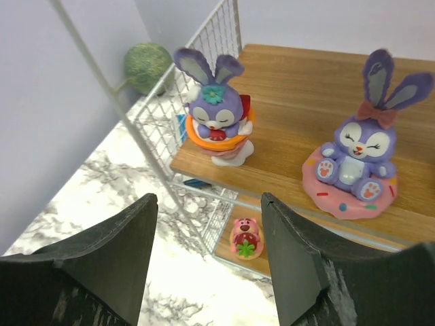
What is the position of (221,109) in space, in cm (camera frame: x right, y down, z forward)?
(0.1, -3.5, 17.2)

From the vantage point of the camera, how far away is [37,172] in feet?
1.795

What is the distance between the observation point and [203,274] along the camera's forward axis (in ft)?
1.382

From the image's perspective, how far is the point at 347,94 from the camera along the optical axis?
24.4cm

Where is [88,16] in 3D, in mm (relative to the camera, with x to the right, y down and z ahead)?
(-270, -306, 545)

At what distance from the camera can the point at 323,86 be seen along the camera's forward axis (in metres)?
0.255

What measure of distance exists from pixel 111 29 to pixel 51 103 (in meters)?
0.216

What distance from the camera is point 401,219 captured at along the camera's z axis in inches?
6.88

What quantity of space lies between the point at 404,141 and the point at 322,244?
17.8 centimetres

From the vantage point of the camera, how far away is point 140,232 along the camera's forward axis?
0.374 ft

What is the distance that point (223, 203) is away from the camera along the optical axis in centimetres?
48.4

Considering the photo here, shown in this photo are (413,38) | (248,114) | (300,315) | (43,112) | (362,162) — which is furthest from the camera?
(43,112)

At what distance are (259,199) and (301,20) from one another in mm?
449

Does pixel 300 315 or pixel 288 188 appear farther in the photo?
pixel 288 188

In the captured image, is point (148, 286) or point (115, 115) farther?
point (115, 115)

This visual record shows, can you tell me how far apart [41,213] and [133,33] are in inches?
18.33

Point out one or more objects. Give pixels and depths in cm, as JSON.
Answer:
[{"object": "shelf", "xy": [306, 87], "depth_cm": 25.9}, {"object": "orange-ringed bunny", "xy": [216, 122], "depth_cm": 17.7}, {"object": "donut-seated bunny", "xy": [353, 163], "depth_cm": 17.0}]

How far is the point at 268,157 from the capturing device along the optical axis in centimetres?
22.1
